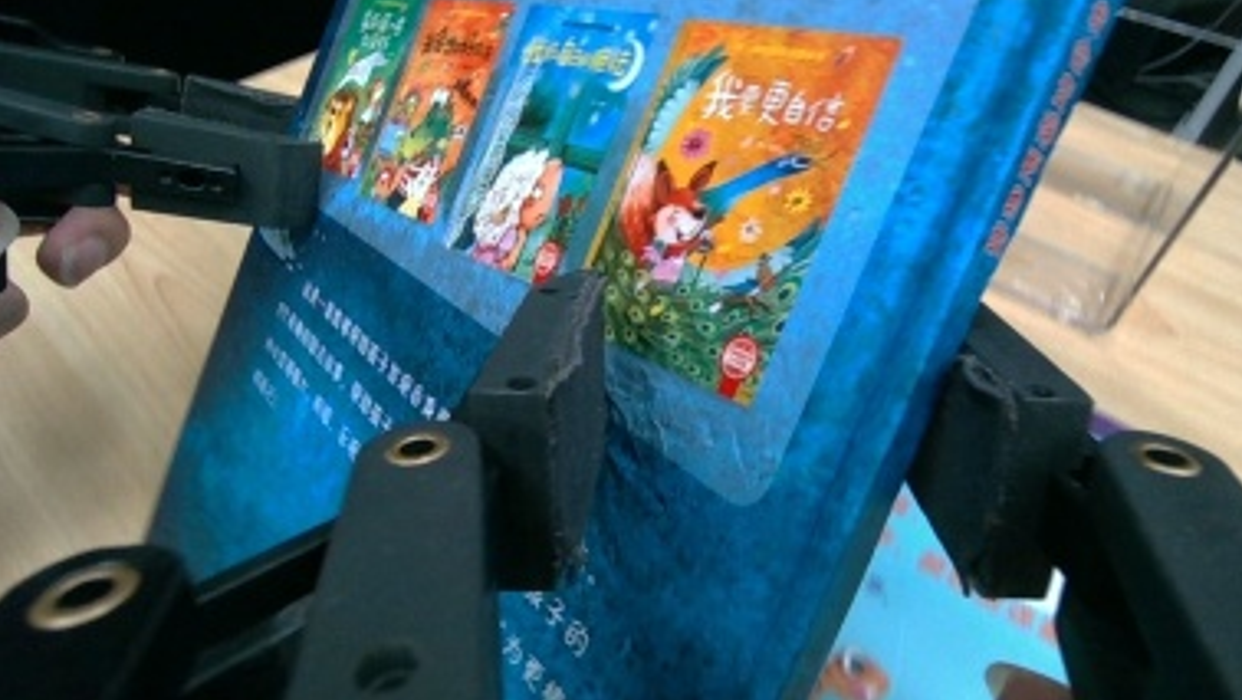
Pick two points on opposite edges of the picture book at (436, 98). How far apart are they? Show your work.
True size ~ 5.3 cm
Edges: (394, 208), (474, 3)
Size in the image = sqrt((474 - 394)**2 + (208 - 3)**2) = 220 px
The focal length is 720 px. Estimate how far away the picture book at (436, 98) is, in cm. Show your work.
Depth = focal length * true size / size in the image = 720 * 5.3 / 220 = 17.3 cm
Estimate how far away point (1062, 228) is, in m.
0.37
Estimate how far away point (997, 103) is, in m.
0.08
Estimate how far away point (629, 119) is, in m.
0.12
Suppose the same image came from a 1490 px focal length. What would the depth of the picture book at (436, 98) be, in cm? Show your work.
Depth = focal length * true size / size in the image = 1490 * 5.3 / 220 = 35.9 cm
